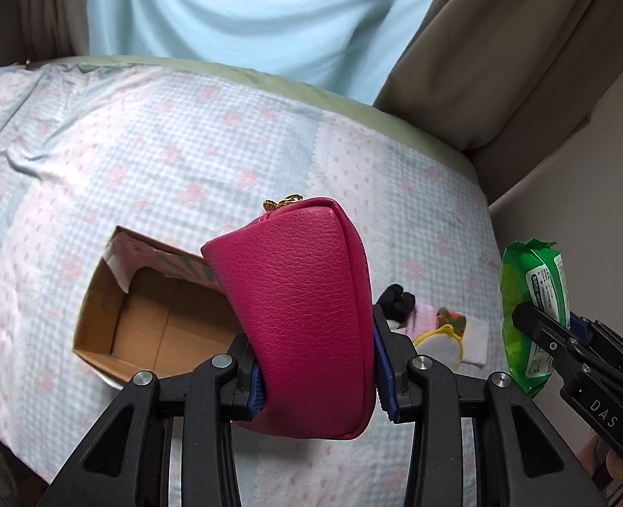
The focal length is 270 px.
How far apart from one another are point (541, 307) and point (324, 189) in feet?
1.47

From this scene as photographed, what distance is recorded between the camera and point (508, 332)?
0.15m

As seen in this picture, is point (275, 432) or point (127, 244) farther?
point (127, 244)

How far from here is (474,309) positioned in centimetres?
51.5

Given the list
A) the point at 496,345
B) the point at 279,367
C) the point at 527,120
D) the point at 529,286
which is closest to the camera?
the point at 279,367

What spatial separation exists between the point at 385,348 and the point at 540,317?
12.0 cm

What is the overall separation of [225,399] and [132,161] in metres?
0.53

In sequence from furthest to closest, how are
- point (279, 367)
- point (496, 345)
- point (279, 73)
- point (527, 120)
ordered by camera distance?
point (279, 73), point (527, 120), point (496, 345), point (279, 367)

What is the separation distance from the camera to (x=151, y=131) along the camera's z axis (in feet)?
1.53

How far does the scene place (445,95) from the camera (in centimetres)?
60.6

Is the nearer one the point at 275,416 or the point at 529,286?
the point at 275,416

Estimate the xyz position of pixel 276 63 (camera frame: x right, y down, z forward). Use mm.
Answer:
(-132, -674, 799)

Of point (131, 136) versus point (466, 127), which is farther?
point (466, 127)

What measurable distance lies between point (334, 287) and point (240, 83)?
68.8 cm

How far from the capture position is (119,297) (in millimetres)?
317

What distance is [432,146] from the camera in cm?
71.2

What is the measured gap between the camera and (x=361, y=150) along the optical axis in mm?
598

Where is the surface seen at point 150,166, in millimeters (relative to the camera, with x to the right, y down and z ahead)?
(-309, -161, 437)

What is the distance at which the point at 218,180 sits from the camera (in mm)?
466

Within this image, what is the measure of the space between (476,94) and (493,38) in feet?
0.60

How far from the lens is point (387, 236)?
524 mm

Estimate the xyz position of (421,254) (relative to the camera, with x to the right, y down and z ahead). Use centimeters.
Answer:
(22.6, 0.2, 53.2)

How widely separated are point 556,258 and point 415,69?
686 millimetres
